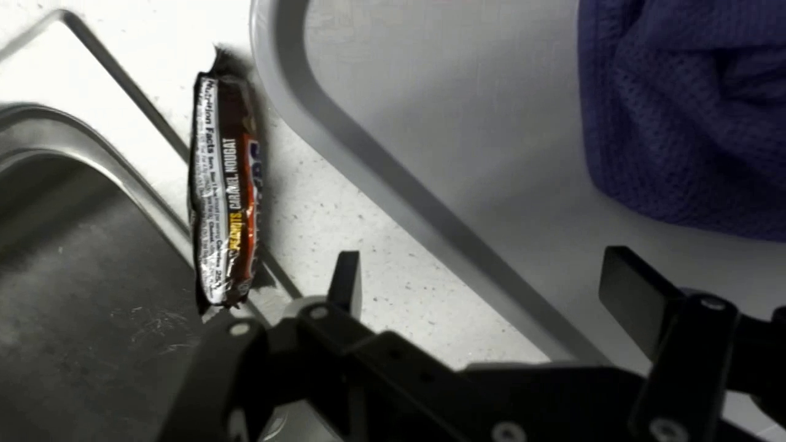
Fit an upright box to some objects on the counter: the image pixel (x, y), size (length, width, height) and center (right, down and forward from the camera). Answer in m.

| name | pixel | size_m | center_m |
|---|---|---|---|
| brown candy bar | [225, 186] | [0.123, 0.031, 0.032] | [-0.082, -0.017, 0.228] |

